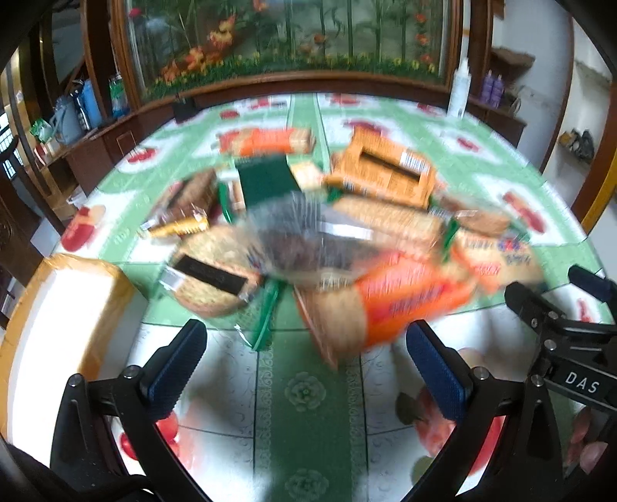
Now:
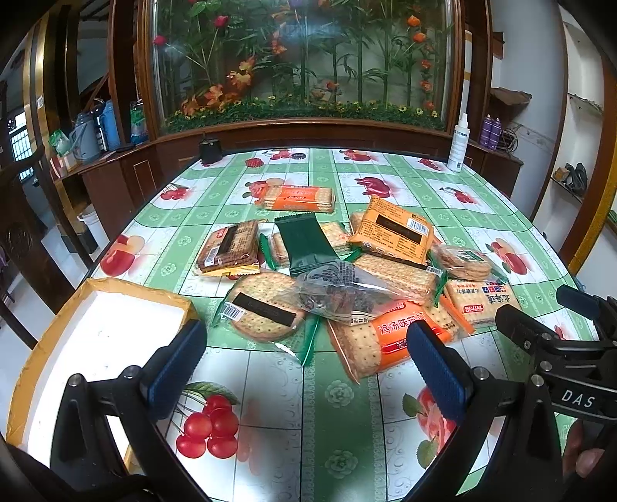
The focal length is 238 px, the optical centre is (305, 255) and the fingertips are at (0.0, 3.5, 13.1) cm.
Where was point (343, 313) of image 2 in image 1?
[304, 271]
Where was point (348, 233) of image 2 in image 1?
[326, 174]
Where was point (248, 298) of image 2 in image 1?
[191, 260]
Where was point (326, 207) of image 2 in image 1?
[302, 147]
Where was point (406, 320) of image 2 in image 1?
[402, 280]
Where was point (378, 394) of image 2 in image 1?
[361, 393]
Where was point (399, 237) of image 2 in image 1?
[391, 174]
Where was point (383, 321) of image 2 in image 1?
[369, 282]
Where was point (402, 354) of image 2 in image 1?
[396, 326]
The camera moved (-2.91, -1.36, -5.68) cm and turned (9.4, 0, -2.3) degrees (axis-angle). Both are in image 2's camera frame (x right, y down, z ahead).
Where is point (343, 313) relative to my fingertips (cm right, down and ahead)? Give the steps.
In image 1: (304, 271)
Lens distortion: small
With the camera's turn undone = (304, 271) rotated by (-9.4, 0, 2.3) degrees = (303, 311)
Parallax in x = 303 - 343 = -40 px
Pixels from centre = 303 - 305 = -2 px
Depth = (focal length × move right - pixels from centre × move ahead) / parallax = (238 × (-2.91) - (-2) × (-5.68)) / (-40) = (-692.58 - 11.36) / (-40) = -703.94 / (-40) = 17.6 cm
Right of the camera ≈ 2.8 cm
Down from the camera ≈ 4.5 cm
From the fingertips = (right, down, depth) - fingertips = (2.8, 4.5, 17.6) - (0.0, 3.5, 13.1) = (2.8, 1.0, 4.5) cm
Between the fingers? no
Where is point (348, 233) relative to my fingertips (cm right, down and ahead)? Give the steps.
In image 1: (326, 174)
Lens distortion: small
With the camera's turn undone = (326, 174) rotated by (-9.4, 0, 2.3) degrees = (327, 216)
Parallax in x = 327 - 348 = -21 px
Pixels from centre = 327 - 305 = 22 px
Depth = (focal length × move right - pixels from centre × move ahead) / parallax = (238 × (-2.91) - 22 × (-5.68)) / (-21) = (-692.58 - (-124.96)) / (-21) = -567.62 / (-21) = 27.0 cm
Right of the camera = (x - centre x) × depth / focal length = (348 - 305) × 27.0 / 238 = 4.9 cm
Down from the camera = (y - centre y) × depth / focal length = (233 - 255) × 27.0 / 238 = -2.5 cm
From the fingertips = (right, down, depth) - fingertips = (4.9, -2.5, 27.0) - (0.0, 3.5, 13.1) = (4.9, -6.0, 13.9) cm
Between the fingers? no
